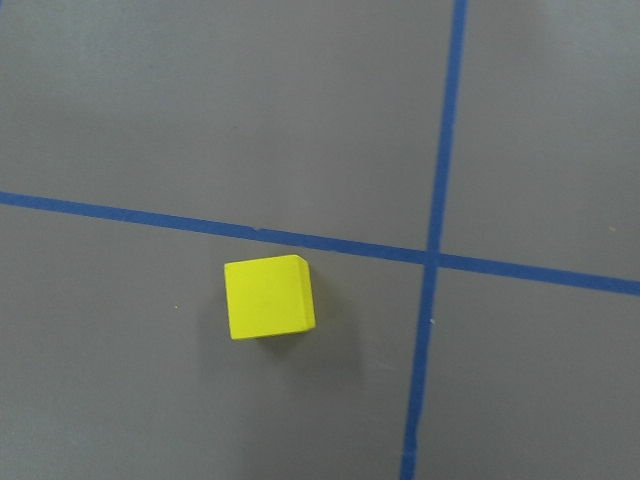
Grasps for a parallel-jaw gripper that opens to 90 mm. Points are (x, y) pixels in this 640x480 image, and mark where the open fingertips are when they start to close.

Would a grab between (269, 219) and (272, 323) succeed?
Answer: No

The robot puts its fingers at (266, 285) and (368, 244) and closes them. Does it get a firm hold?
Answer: No

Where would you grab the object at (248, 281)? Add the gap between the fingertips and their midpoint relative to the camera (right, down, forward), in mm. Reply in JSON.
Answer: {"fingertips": [[225, 303], [325, 290]], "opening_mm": 72, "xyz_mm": [-32, 39, 326]}

